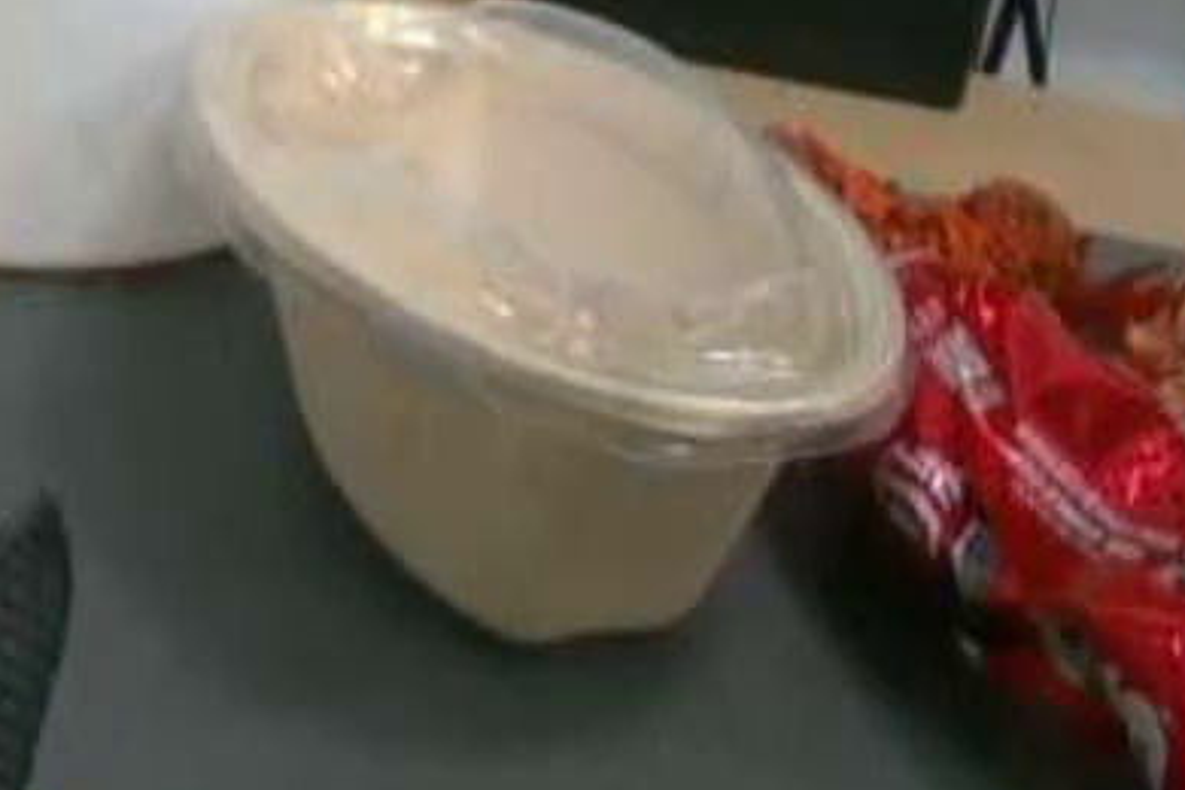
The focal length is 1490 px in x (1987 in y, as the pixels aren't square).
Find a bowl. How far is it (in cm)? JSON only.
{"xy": [551, 308], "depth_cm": 26.8}
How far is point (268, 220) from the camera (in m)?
0.28
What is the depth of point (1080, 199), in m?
0.68
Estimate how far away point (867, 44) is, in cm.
76.1
